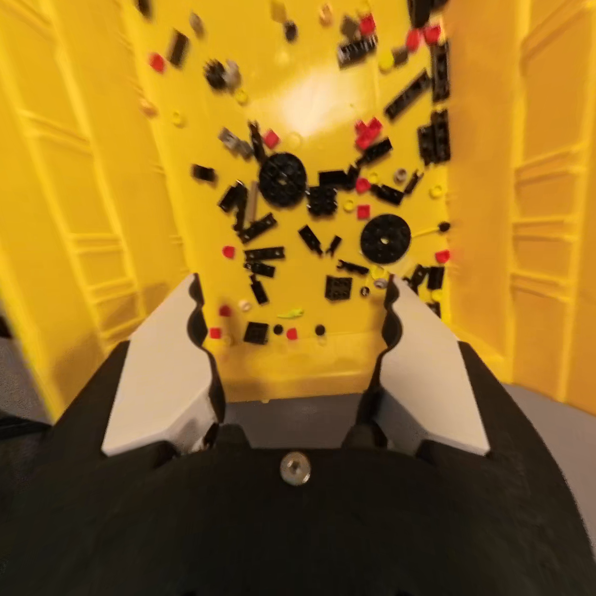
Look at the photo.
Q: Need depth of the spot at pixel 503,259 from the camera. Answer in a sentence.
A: The camera is 12.3 centimeters from the spot at pixel 503,259.
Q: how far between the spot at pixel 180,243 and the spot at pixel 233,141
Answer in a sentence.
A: I get 7.7 centimeters.
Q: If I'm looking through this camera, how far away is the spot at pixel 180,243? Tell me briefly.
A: Around 17.8 centimeters.
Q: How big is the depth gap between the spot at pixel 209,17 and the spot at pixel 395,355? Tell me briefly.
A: 6.5 centimeters behind.
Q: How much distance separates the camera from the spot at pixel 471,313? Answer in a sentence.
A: The depth is 15.3 centimeters.
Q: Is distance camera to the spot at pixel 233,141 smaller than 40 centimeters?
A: yes
